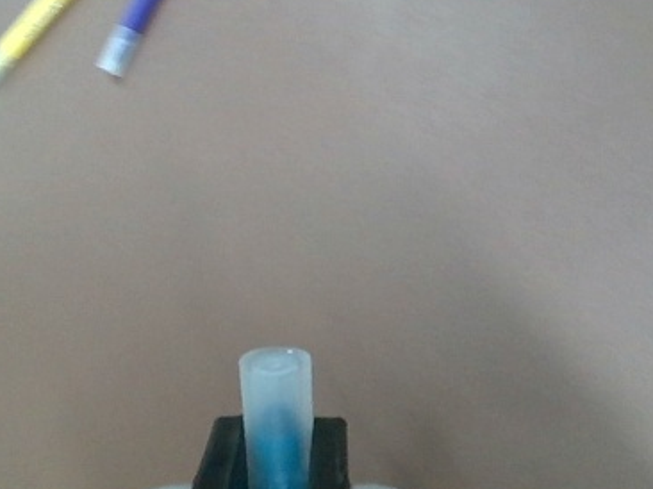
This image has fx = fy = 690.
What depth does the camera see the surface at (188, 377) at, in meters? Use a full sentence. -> From the lens, the surface at (188, 377) is about 0.409 meters away.
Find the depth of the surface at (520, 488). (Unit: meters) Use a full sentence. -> In this image, the depth of the surface at (520, 488) is roughly 0.310 meters.
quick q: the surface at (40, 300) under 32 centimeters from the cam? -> No.
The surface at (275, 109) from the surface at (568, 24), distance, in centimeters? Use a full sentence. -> Taking depth into account, the surface at (275, 109) and the surface at (568, 24) are 17.7 centimeters apart.
